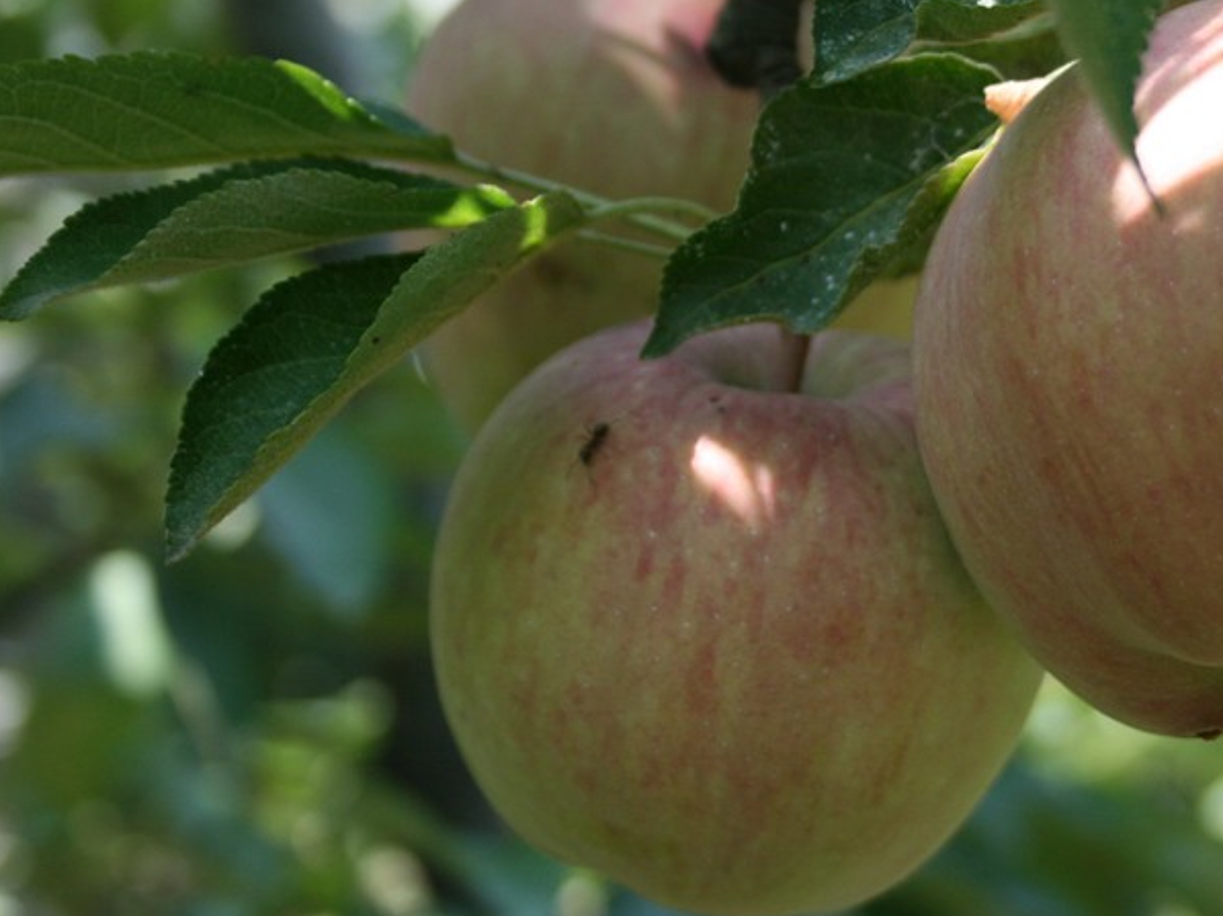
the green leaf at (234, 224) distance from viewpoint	35.3 centimeters
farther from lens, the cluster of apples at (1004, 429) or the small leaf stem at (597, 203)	the small leaf stem
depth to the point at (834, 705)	36.1 centimeters
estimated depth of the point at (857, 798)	36.7 centimeters
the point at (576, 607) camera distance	36.4 centimeters
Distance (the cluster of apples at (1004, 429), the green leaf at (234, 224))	9.6 centimeters
